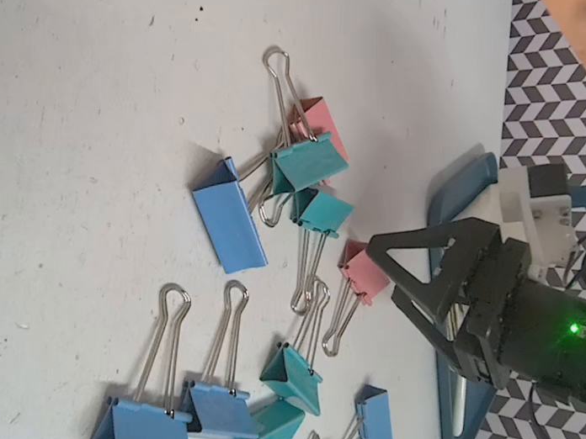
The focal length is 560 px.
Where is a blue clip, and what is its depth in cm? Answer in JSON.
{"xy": [219, 196], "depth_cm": 29.6}
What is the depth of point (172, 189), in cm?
28.9
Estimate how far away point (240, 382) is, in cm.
33.7
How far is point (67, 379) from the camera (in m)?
0.24
